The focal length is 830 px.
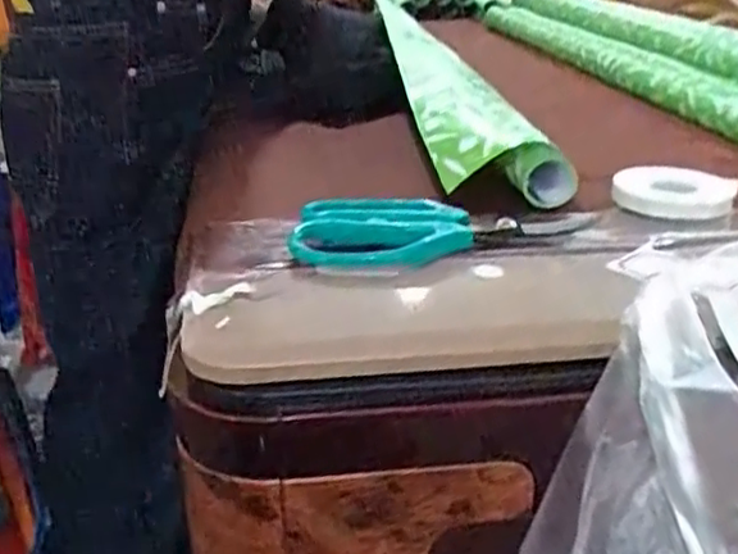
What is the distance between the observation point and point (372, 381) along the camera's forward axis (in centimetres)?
31.7

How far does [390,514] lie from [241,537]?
0.198 feet

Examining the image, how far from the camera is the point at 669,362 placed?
0.295 m

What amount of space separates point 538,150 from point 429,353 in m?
0.168

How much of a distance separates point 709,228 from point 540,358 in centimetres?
14.4

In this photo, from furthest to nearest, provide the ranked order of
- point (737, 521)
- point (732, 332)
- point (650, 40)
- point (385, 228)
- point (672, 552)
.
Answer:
point (650, 40)
point (385, 228)
point (732, 332)
point (672, 552)
point (737, 521)

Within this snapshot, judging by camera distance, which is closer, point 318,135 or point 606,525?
point 606,525

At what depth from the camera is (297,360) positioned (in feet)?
1.012

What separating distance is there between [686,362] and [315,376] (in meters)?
0.132

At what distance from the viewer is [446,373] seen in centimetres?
31.9

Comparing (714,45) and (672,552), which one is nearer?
(672,552)

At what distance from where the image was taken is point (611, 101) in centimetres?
74.1

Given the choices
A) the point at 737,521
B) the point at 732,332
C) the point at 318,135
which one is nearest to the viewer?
the point at 737,521

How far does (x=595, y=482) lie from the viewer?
0.292 metres

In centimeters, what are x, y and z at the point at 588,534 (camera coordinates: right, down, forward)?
(7.4, 8.6, 28.0)

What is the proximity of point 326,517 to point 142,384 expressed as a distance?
2.082 feet

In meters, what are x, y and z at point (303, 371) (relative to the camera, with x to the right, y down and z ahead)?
(-0.025, 0.035, 0.310)

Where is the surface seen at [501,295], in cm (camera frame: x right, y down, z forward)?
(5.7, 0.8, 36.2)

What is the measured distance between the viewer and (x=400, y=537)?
34.1cm

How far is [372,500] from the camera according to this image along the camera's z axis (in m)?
0.329

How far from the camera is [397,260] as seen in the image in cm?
37.4

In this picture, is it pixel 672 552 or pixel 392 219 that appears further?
pixel 392 219

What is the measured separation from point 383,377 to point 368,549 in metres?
0.077
